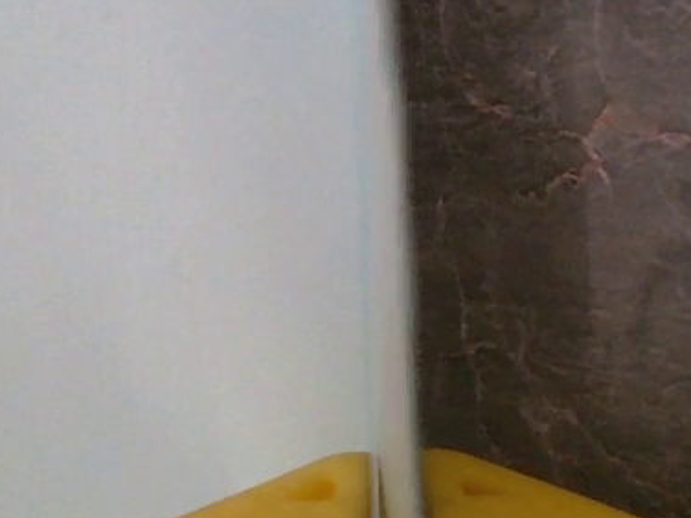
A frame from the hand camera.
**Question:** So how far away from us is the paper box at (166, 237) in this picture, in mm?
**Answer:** About 128 millimetres from the camera.

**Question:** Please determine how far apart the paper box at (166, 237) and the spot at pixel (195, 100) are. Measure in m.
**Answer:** Roughly 0.024 metres in a straight line.

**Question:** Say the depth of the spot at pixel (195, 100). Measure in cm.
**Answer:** The camera is 12.4 centimetres from the spot at pixel (195, 100).

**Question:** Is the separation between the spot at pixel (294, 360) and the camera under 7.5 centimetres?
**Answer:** no

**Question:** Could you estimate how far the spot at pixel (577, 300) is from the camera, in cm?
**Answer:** Around 9.3 centimetres.

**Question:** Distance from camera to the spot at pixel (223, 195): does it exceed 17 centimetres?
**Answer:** no

